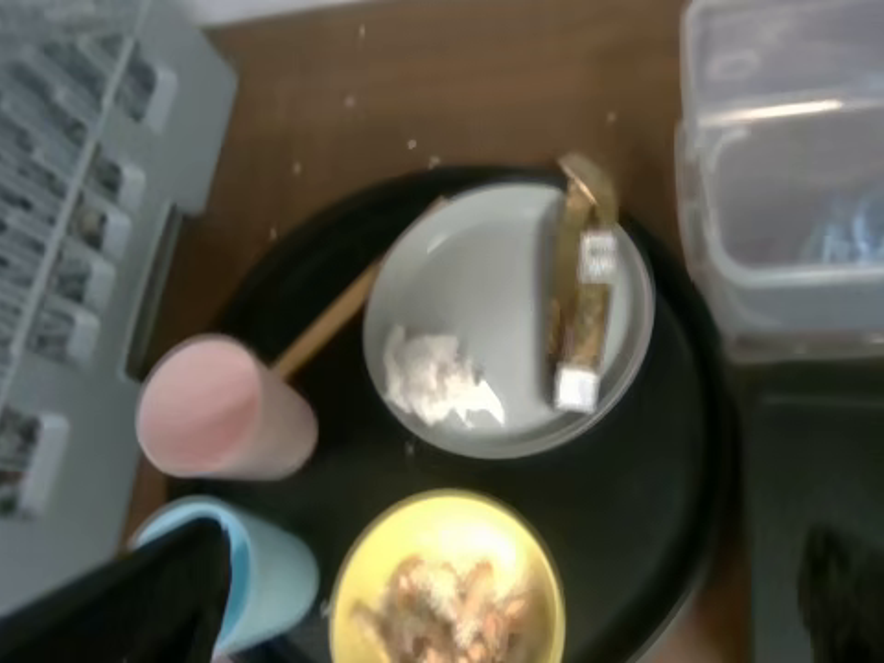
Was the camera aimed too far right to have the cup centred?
yes
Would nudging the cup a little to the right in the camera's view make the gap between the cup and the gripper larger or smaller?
smaller
